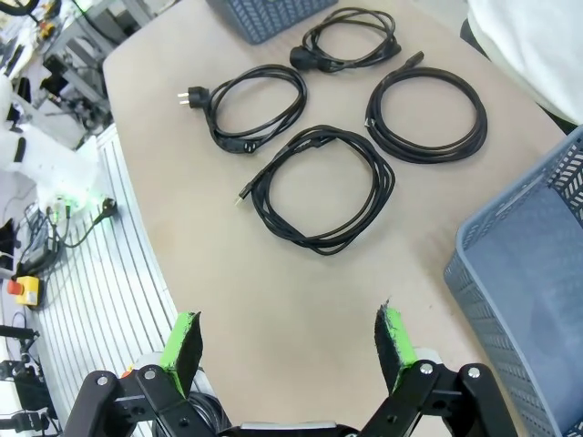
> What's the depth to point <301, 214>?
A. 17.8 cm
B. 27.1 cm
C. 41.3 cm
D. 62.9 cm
C. 41.3 cm
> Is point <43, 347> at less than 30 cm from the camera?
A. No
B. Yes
A. No
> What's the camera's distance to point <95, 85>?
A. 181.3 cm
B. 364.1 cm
A. 181.3 cm
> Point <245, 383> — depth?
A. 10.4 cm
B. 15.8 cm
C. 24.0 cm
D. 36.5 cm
D. 36.5 cm
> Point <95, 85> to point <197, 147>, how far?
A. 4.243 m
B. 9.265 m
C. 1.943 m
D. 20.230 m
C. 1.943 m
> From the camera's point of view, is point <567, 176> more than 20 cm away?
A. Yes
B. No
A. Yes
